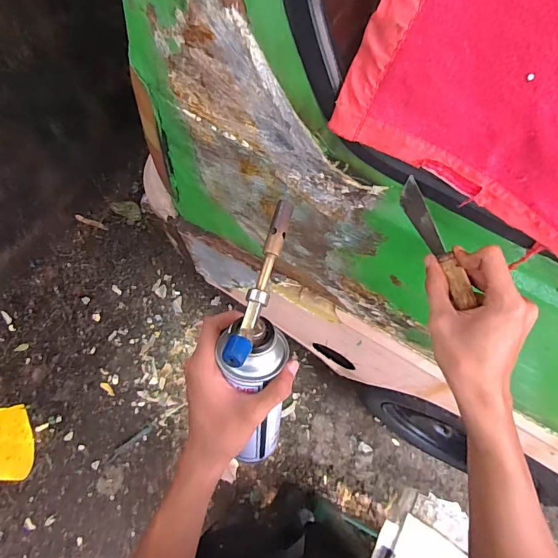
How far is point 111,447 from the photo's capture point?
1.274 m

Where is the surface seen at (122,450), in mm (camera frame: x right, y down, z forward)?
(-470, 508, 1278)

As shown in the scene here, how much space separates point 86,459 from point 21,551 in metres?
0.256

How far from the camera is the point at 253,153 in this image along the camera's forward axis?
0.469 meters

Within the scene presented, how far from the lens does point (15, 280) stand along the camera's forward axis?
56.12 inches

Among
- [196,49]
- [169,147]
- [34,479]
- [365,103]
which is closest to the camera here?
[365,103]

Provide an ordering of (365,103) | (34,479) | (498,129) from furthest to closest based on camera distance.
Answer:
(34,479) → (365,103) → (498,129)

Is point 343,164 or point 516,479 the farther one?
point 343,164

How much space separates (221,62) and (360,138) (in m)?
0.152

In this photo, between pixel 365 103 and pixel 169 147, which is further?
pixel 169 147

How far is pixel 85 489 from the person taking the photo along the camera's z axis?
3.992 ft

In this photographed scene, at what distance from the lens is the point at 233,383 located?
0.376m

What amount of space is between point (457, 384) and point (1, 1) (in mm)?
1371

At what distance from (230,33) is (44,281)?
1374mm

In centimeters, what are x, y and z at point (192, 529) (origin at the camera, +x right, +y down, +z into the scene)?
(-7.8, 22.0, 38.8)

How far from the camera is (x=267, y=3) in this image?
0.324m

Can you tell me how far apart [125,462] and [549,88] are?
4.431ft

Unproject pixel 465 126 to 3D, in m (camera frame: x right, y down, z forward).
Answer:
(0.144, -0.120, 0.326)

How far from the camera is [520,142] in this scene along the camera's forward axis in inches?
12.27

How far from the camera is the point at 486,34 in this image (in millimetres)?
272

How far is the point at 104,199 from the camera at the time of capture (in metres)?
1.658

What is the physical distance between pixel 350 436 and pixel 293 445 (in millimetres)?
187

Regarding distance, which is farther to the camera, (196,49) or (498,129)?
(196,49)
